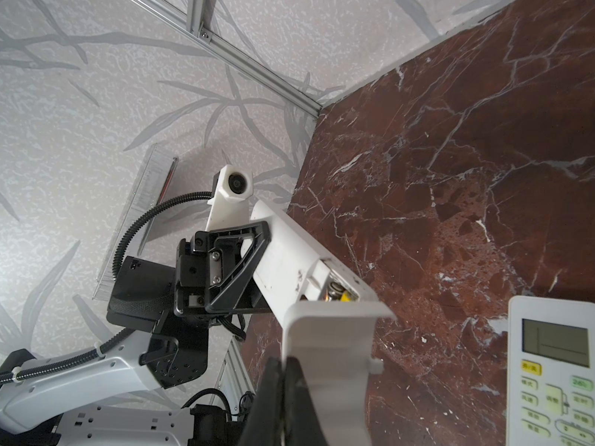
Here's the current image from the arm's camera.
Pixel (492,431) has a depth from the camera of 230 millimetres.
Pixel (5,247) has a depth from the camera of 520 millimetres.
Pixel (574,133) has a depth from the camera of 251 millimetres.
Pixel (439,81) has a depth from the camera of 405 millimetres.
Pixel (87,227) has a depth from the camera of 587 millimetres.
